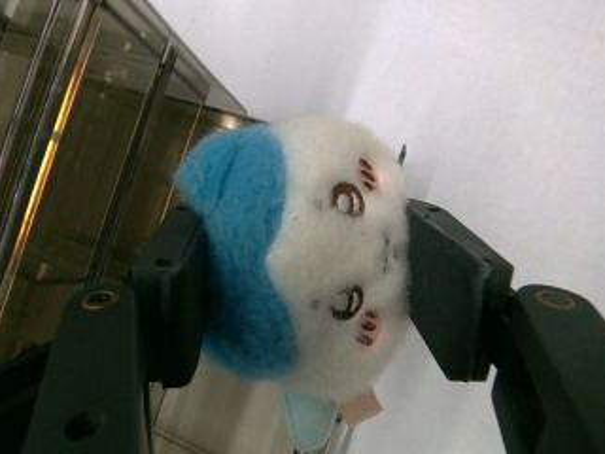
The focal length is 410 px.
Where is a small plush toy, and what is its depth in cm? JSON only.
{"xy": [303, 256], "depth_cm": 7.1}
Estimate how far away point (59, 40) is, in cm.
9.6
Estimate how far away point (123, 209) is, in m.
0.134
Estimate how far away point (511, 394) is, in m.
0.065
